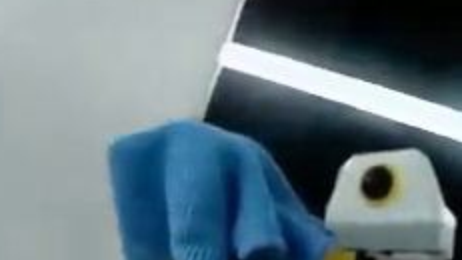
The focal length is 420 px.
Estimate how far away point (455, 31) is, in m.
0.115
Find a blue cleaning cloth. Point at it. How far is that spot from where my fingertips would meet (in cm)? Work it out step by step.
Where the fingertips would meet: pixel (222, 252), depth ~ 12.8 cm
Blue cleaning cloth: pixel (207, 205), depth ~ 10.7 cm
Ahead = object depth - fingertip depth = 10.7 - 12.8 = -2.1 cm
Right of the fingertips ~ -0.6 cm
Down from the fingertips ~ -2.3 cm
Distance = sqrt(ahead**2 + right**2 + down**2) = sqrt((-2.1)**2 + (-0.6)**2 + (-2.3)**2) = 3.2 cm
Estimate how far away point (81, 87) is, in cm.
17.9
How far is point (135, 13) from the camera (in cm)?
17.6
